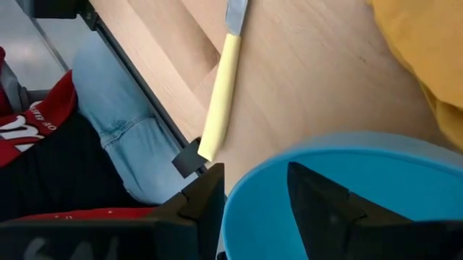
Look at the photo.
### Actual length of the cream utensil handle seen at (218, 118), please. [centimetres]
11.2

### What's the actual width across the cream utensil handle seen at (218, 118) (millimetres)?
17

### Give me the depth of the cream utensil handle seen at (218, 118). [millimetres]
201

